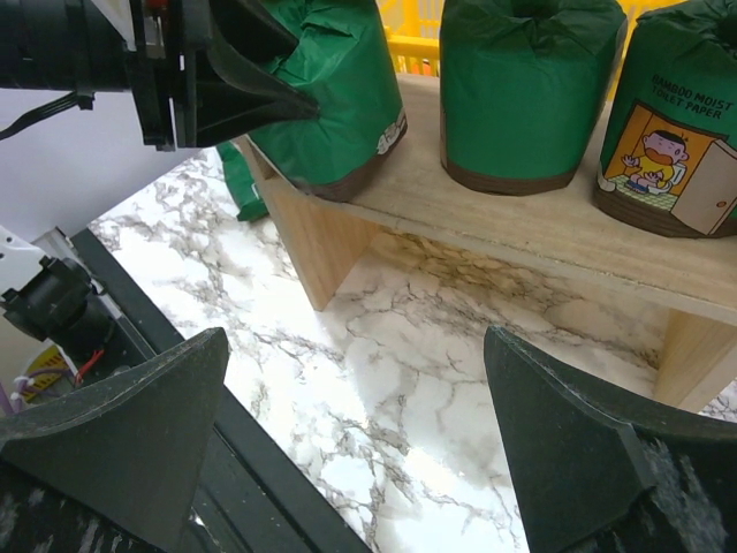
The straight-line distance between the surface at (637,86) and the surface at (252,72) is 216 mm.
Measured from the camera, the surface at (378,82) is 296 mm away.
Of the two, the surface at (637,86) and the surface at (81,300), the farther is the surface at (81,300).
